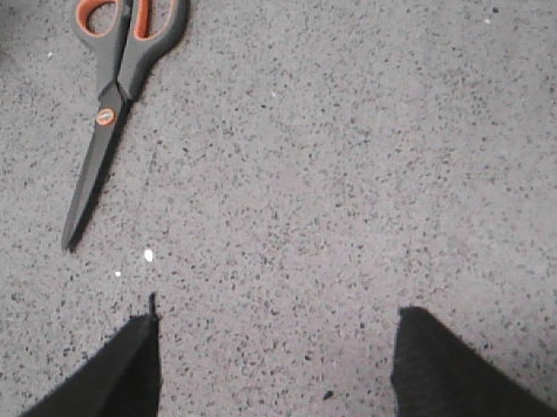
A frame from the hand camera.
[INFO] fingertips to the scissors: 27.7 centimeters
